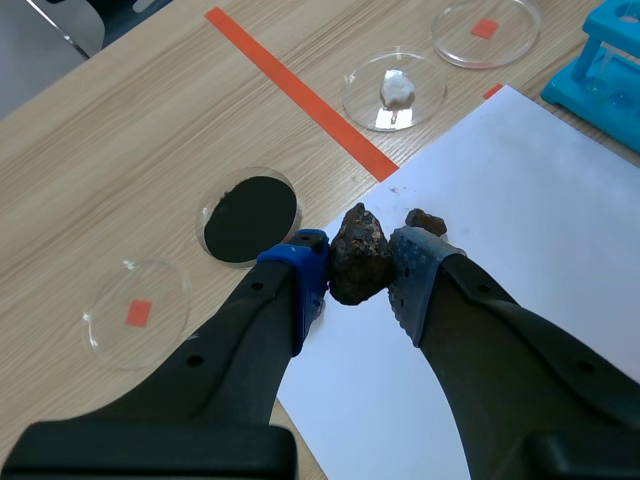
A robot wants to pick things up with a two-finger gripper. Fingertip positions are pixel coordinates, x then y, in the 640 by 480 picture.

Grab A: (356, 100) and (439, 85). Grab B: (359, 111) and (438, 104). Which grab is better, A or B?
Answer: A

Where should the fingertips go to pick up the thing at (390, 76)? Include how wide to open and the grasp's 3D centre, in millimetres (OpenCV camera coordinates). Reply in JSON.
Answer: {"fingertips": [[368, 93], [425, 86]], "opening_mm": 50, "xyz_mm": [65, -138, 344]}

